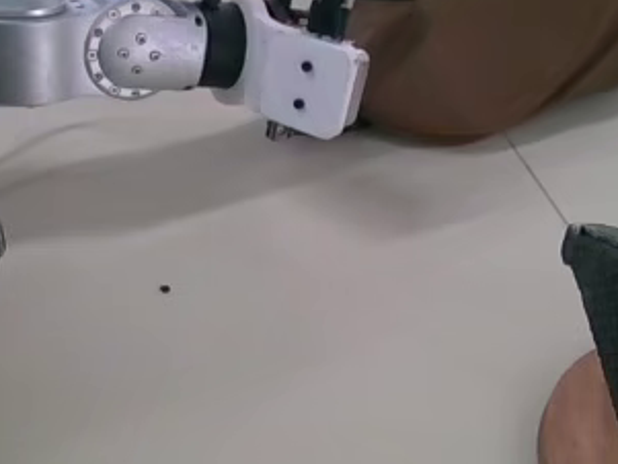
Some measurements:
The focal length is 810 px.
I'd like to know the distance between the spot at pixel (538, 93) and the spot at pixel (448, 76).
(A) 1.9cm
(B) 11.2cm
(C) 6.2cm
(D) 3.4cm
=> C
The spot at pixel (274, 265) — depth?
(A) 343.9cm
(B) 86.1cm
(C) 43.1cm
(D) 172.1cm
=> C
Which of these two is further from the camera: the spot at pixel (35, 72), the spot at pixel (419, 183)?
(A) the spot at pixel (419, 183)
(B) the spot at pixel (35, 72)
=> A
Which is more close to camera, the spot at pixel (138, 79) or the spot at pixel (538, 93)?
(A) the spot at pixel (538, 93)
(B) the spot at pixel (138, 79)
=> B
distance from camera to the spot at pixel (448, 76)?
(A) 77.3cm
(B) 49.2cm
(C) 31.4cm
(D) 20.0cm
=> B
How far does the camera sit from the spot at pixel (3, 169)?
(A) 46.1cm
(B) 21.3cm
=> A
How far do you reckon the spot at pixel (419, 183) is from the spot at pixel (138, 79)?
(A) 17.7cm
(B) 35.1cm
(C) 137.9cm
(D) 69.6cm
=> A
